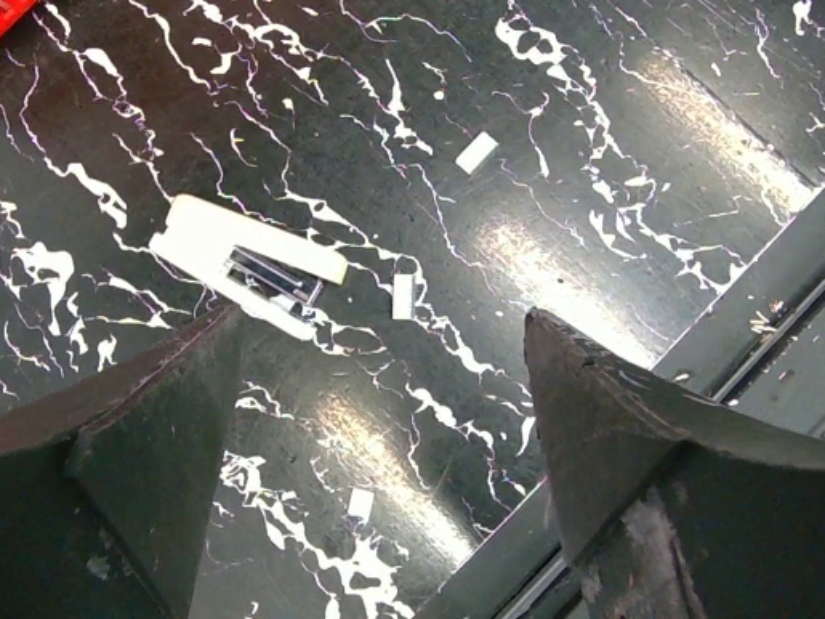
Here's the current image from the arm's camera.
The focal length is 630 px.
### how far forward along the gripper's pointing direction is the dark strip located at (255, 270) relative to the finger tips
0.130 meters

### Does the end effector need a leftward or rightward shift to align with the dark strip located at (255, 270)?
left

